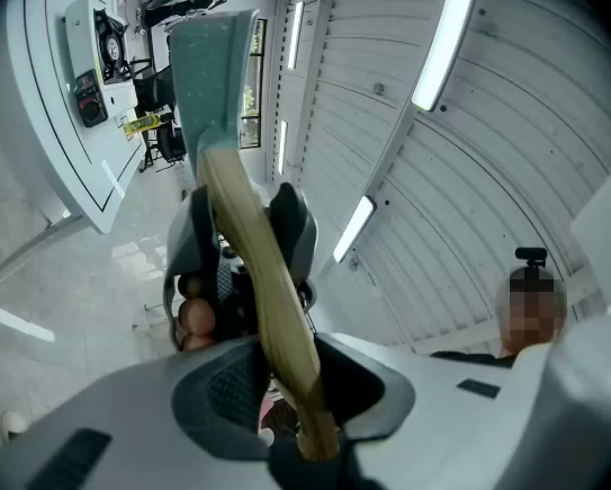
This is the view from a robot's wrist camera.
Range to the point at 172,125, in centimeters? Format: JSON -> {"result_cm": 120.1}
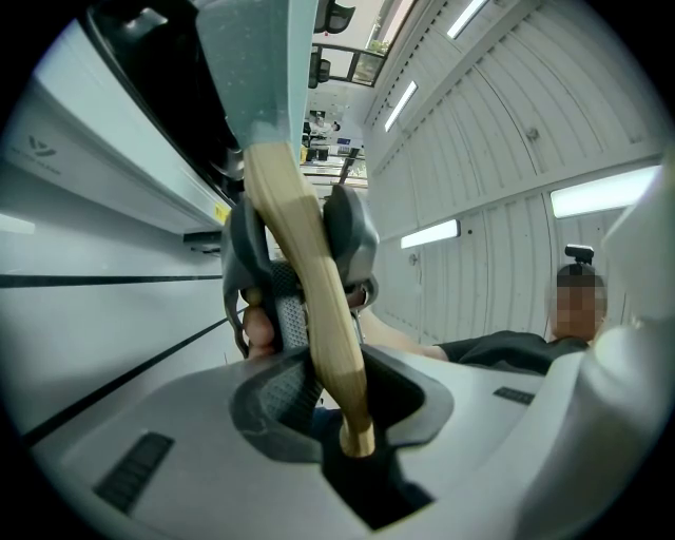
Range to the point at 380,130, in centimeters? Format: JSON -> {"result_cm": 294.3}
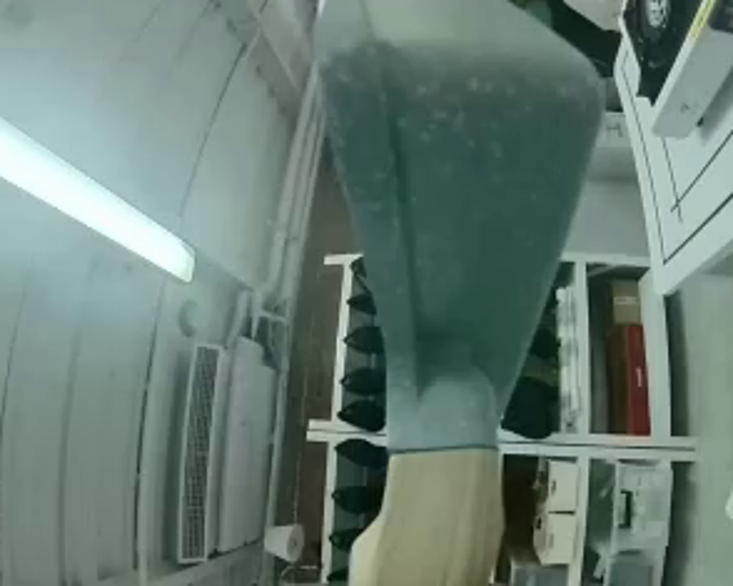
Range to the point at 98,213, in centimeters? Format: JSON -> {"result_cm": 131.9}
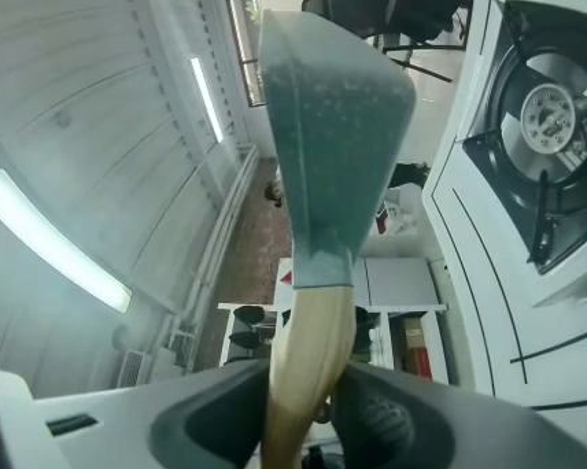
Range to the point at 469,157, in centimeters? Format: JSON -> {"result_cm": 22.0}
